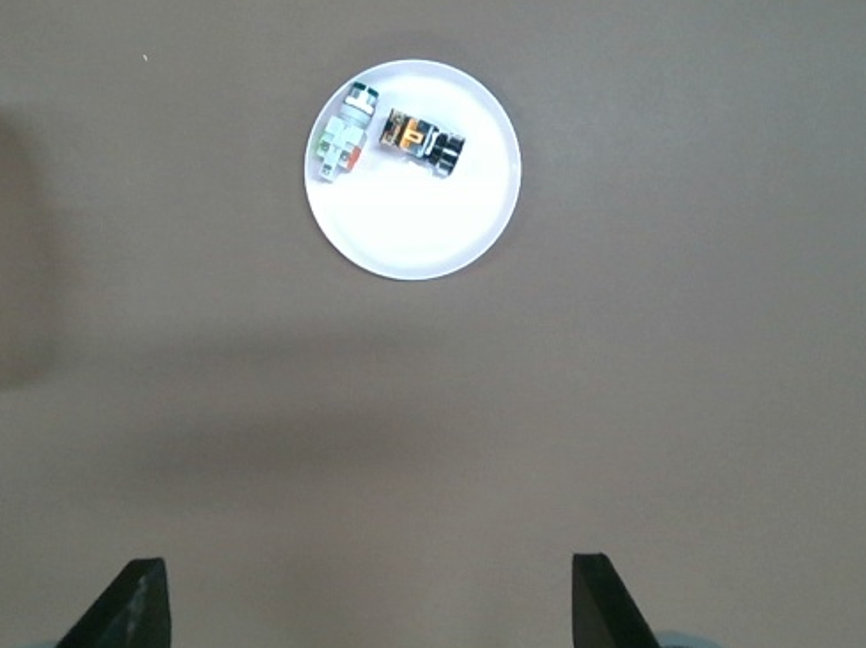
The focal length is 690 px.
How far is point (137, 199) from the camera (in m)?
0.607
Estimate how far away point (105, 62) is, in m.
0.590
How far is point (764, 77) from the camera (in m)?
0.579
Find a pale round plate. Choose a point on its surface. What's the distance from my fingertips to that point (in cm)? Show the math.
Where the fingertips would meet: pixel (369, 569), depth ≈ 16.4 cm
Pale round plate: pixel (408, 223), depth ≈ 60.2 cm
Ahead = object depth - fingertip depth = 60.2 - 16.4 = 43.8 cm
Right of the fingertips ≈ 0.5 cm
Down from the fingertips ≈ -14.4 cm
Distance = √(ahead² + right² + down²) = √(43.8² + 0.5² + (-14.4)²) = 46.1 cm
